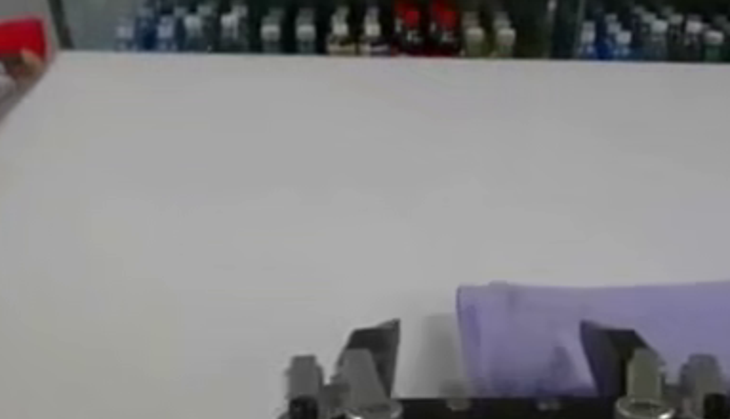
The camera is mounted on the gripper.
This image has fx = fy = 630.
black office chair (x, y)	no black office chair in view
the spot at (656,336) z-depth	0.27m
